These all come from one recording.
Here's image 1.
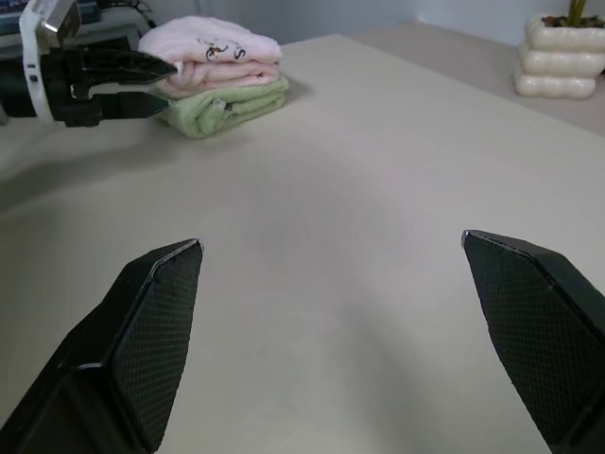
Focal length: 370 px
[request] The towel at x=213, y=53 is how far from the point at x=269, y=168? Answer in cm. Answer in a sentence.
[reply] They're about 16.2 centimetres apart.
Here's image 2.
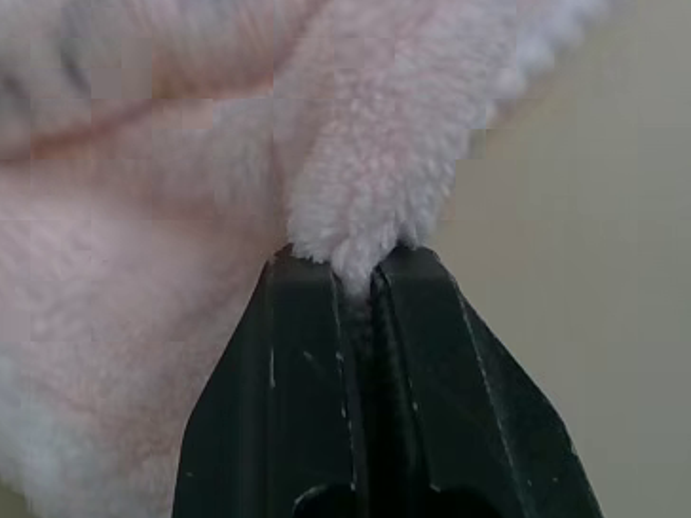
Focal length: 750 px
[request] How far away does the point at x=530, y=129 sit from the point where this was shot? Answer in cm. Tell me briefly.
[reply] Roughly 10.5 centimetres from the viewpoint.
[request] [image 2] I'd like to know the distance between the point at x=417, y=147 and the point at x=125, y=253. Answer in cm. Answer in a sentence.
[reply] The distance is about 4.4 centimetres.
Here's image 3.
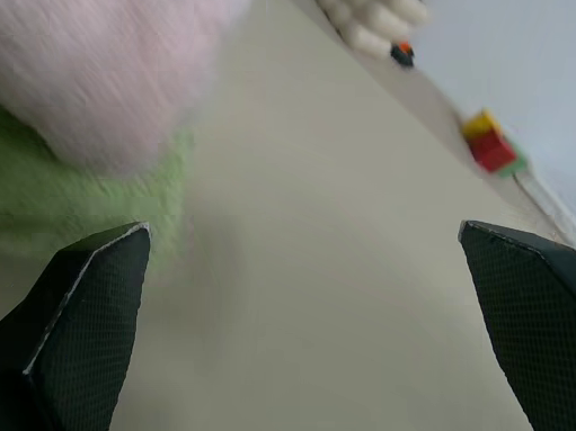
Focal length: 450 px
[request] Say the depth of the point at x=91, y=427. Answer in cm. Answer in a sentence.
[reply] I'd say 7.0 centimetres.
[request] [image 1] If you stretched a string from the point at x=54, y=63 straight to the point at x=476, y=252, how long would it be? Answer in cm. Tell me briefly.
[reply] Close to 35.3 centimetres.
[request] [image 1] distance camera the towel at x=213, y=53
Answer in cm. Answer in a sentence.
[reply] The towel at x=213, y=53 sits about 42.2 centimetres away.
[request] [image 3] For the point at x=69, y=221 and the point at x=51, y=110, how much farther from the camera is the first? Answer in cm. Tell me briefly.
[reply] Around 2.9 centimetres, I think.
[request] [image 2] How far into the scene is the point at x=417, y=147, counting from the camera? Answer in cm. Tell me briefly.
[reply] Looks like 9.1 centimetres.
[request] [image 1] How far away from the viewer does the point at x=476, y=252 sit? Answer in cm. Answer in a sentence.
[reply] I'd say 9.5 centimetres.
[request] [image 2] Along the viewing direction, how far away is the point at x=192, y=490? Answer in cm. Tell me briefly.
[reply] Close to 6.1 centimetres.
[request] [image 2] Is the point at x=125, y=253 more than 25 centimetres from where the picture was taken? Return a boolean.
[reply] False
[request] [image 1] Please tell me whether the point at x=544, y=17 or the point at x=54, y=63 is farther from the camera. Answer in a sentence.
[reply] The point at x=544, y=17 is the farther one.
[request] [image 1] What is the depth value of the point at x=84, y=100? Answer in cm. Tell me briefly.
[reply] Roughly 32.3 centimetres.
